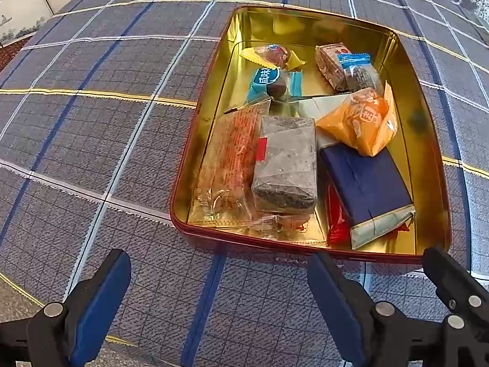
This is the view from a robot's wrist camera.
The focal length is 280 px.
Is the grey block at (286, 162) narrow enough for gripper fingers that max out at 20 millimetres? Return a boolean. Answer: false
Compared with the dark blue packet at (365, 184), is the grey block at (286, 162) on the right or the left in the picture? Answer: left
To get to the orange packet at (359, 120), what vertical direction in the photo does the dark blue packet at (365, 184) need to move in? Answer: up
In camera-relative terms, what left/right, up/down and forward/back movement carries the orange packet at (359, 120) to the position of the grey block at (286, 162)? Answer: 50 millimetres left, then 28 millimetres down, then 2 millimetres back
